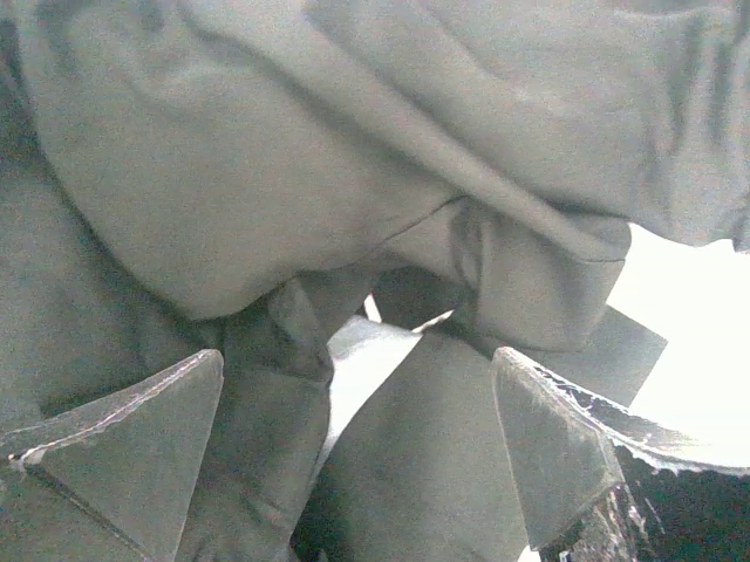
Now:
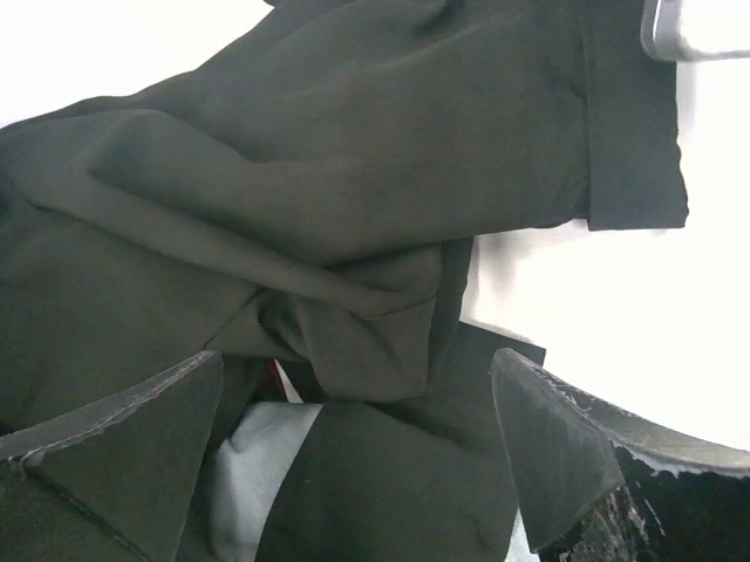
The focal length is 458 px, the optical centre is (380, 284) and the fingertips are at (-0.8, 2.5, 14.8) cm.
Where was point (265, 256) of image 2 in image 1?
[486, 168]
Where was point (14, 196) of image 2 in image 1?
[177, 13]
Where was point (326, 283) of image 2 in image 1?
[542, 216]
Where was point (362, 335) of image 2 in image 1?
[550, 277]
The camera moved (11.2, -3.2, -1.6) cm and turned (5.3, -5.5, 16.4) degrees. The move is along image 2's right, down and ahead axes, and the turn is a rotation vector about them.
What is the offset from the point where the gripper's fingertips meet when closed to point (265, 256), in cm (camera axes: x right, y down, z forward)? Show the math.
In image 1: (486, 168)
Lens distortion: small
Without the rotation = (486, 168) rotated by (-5.3, 5.5, -16.4) degrees = (498, 178)
Parallax in x = 498 − 265 = 233 px
Pixels from centre = 498 − 380 = 118 px
Depth = (focal length × move right − pixels from centre × move ahead) ÷ parallax = (458 × 11.2 − 118 × (-1.6)) ÷ 233 = (5129.6 − (-188.8)) ÷ 233 = 5318.4 ÷ 233 = 22.8 cm
Right of the camera = (x − centre x) × depth ÷ focal length = (265 − 380) × 22.8 ÷ 458 = -5.7 cm
Down from the camera = (y − centre y) × depth ÷ focal length = (256 − 284) × 22.8 ÷ 458 = -1.4 cm
Offset = (right, down, depth) − fingertips = (-5.7, -1.4, 22.8) − (-0.8, 2.5, 14.8) = (-4.9, -3.9, 8.0) cm
Would the fingertips close on that exact spot? no
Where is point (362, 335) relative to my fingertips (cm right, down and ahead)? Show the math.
In image 1: (550, 277)
Lens distortion: small
Without the rotation = (550, 277) rotated by (-5.3, 5.5, -16.4) degrees = (598, 263)
Parallax in x = 598 − 362 = 236 px
Pixels from centre = 598 − 380 = 218 px
Depth = (focal length × move right − pixels from centre × move ahead) ÷ parallax = (458 × 11.2 − 218 × (-1.6)) ÷ 236 = (5129.6 − (-348.8)) ÷ 236 = 5478.4 ÷ 236 = 23.2 cm
Right of the camera = (x − centre x) × depth ÷ focal length = (362 − 380) × 23.2 ÷ 458 = -0.9 cm
Down from the camera = (y − centre y) × depth ÷ focal length = (335 − 284) × 23.2 ÷ 458 = 2.6 cm
Offset = (right, down, depth) − fingertips = (-0.9, 2.6, 23.2) − (-0.8, 2.5, 14.8) = (-0.1, 0.1, 8.4) cm
Would the fingertips close on that exact spot? no
